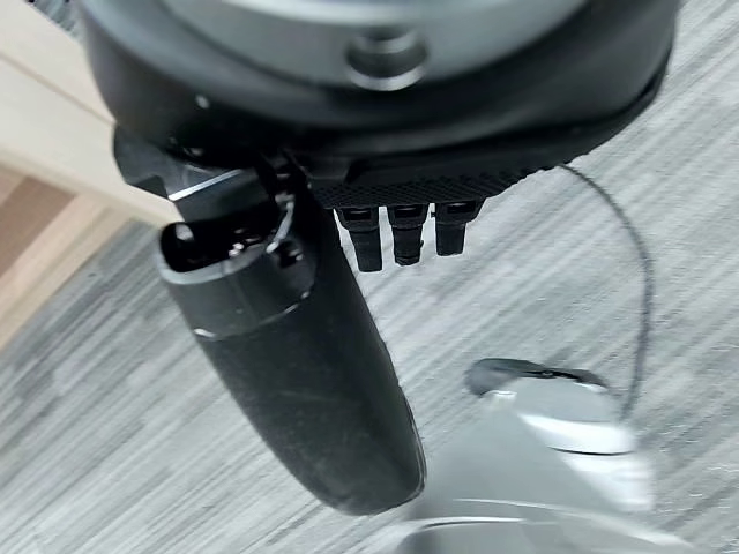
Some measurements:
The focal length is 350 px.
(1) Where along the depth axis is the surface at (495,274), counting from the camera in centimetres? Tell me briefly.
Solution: Approximately 56.1 centimeters.
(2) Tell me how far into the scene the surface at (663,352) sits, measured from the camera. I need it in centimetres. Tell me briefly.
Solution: Looks like 48.6 centimeters.
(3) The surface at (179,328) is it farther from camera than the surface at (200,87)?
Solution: Yes
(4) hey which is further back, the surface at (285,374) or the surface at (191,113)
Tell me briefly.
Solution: The surface at (285,374), I'd say.
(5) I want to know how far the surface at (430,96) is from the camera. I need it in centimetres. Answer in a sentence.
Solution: The depth is 4.9 centimeters.
